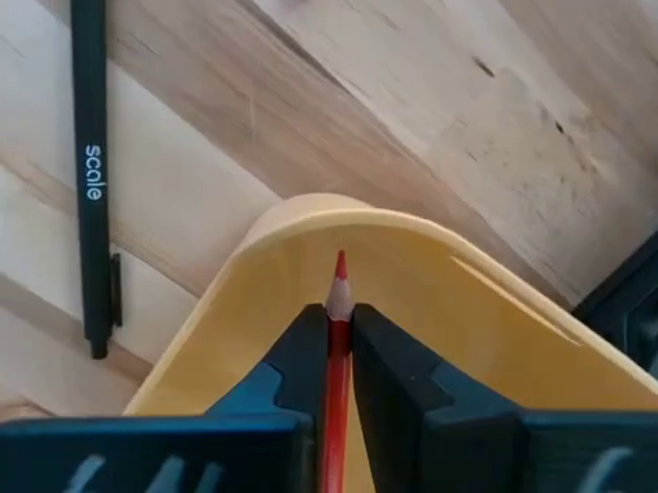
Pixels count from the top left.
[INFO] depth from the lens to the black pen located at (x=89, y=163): 14.1 centimetres
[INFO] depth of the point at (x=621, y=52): 16.6 centimetres
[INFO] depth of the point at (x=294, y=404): 6.0 centimetres
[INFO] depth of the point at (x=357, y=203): 16.9 centimetres
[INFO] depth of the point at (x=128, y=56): 14.0 centimetres
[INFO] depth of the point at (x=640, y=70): 16.9 centimetres
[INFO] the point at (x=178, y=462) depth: 3.5 centimetres
